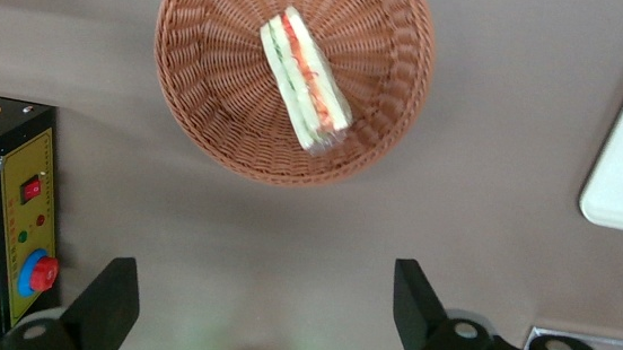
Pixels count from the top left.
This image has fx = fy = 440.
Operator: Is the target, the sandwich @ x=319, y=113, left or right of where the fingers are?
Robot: right
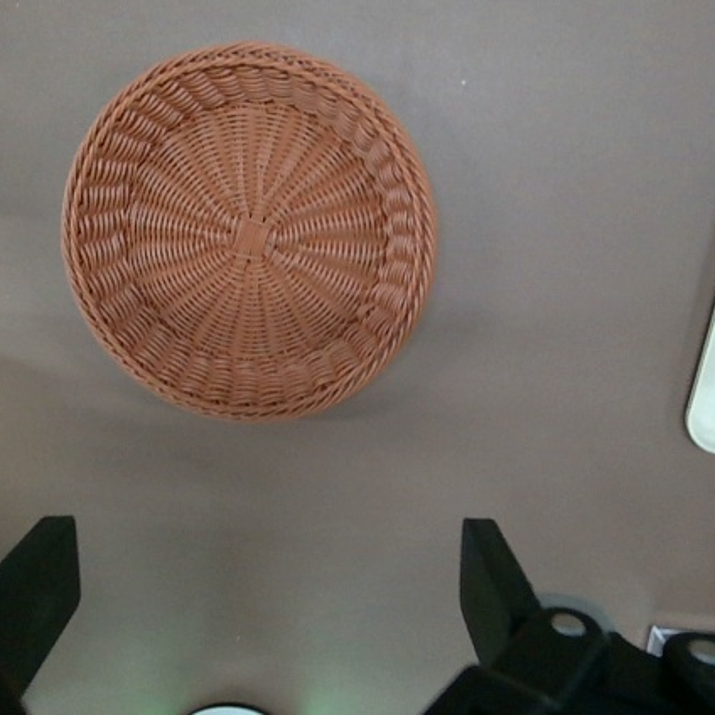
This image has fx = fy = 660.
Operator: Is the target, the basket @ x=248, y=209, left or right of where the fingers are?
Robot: left
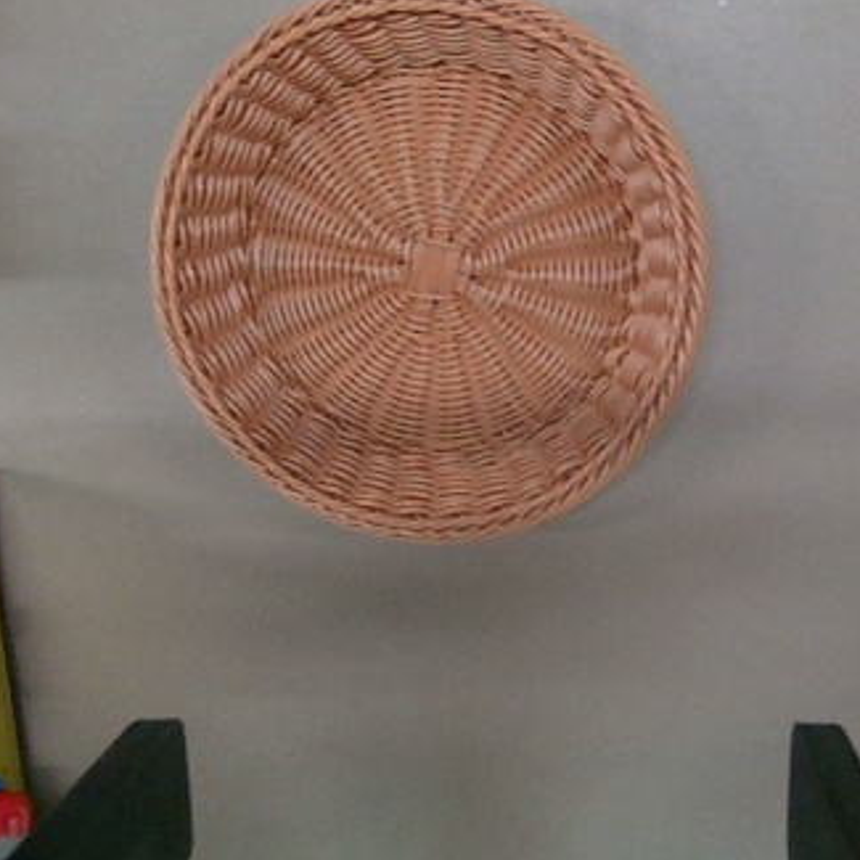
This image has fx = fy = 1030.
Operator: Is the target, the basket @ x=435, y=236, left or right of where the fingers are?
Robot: left
